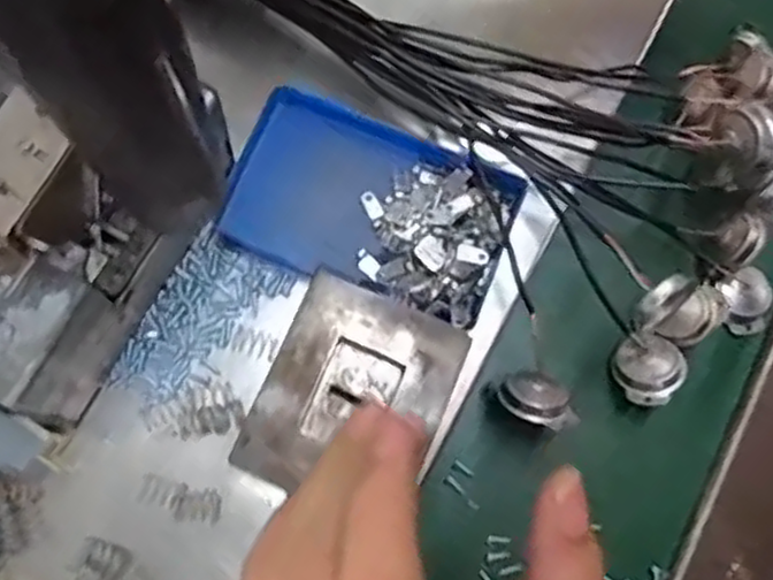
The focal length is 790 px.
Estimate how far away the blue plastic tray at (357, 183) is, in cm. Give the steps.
Edge pixels: (241, 153), (498, 259)
Actual size: about 11.6 cm
Size in pixels = sqrt((498 - 241)^2 + (259 - 153)^2) = 278 px
Depth = focal length * actual size / size in pixels = 790 * 11.6 / 278 = 33.0 cm
